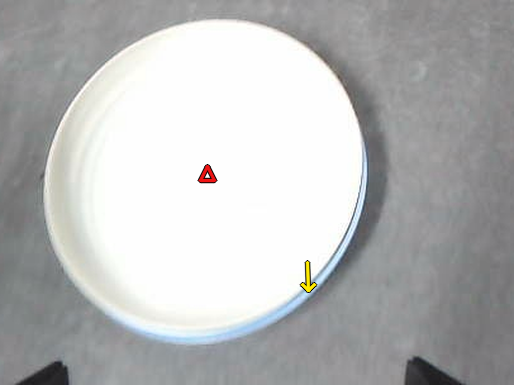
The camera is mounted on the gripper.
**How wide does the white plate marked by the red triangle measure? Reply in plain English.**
Edge to edge, the white plate marked by the red triangle spans 20.8 cm.

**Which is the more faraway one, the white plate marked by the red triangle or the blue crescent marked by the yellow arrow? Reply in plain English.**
Between the white plate marked by the red triangle and the blue crescent marked by the yellow arrow, the one lying at greater depth is the white plate.

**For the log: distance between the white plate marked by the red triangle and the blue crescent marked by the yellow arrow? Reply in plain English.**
Measured in 3D, the distance from the white plate marked by the red triangle to the blue crescent marked by the yellow arrow is 11.1 cm.

